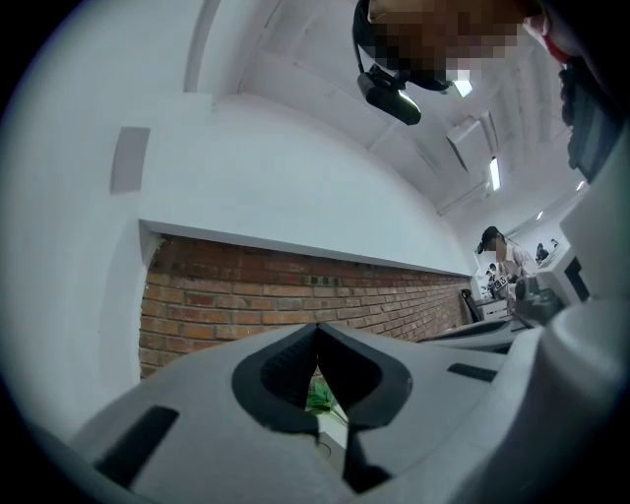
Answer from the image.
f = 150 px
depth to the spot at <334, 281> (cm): 78.9
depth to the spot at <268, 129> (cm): 84.9
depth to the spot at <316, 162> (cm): 92.1
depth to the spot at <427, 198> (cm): 257.6
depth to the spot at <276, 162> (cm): 72.8
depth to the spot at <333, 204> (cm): 80.9
